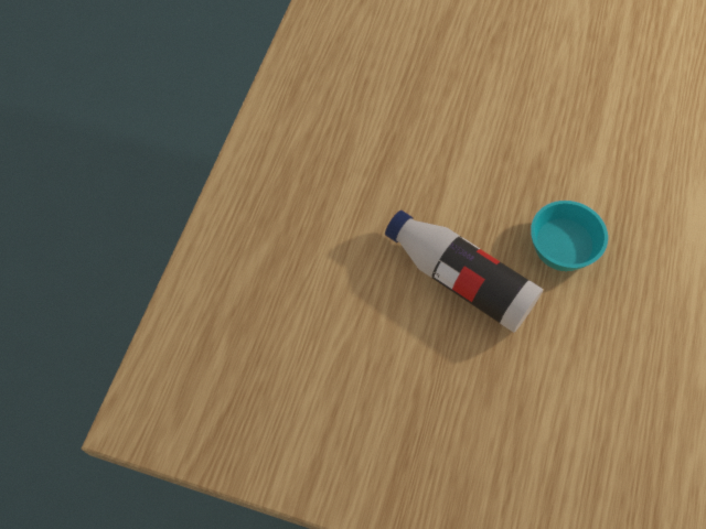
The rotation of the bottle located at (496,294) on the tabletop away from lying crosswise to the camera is 38°.
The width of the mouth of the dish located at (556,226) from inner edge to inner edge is 3 inches.
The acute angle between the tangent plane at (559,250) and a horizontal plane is 0°.
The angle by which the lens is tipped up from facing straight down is 26°.
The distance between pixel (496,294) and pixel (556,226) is 5 inches.
